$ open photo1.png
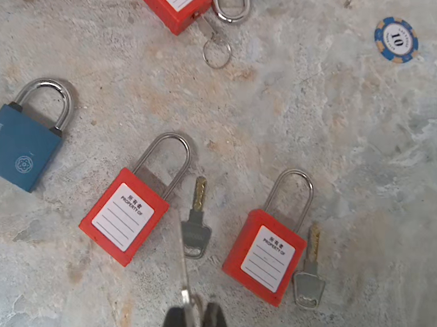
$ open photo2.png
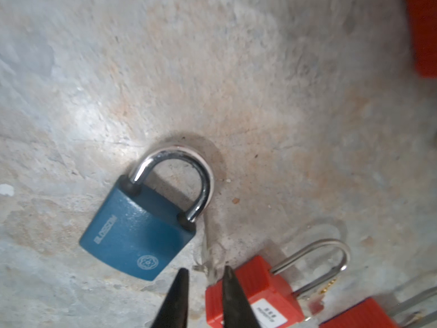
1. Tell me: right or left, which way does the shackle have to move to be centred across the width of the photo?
left
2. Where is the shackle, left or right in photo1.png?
right
